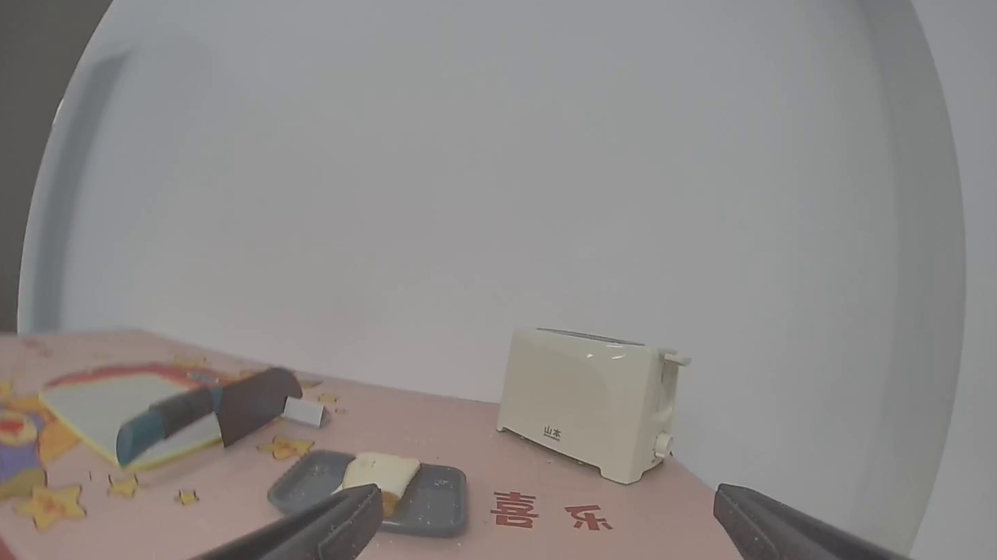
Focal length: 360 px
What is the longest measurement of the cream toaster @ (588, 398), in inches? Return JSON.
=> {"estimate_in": 9.3}
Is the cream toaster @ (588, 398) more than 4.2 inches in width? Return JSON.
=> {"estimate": true}
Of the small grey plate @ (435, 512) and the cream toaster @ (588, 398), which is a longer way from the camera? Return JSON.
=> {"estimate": "cream toaster"}
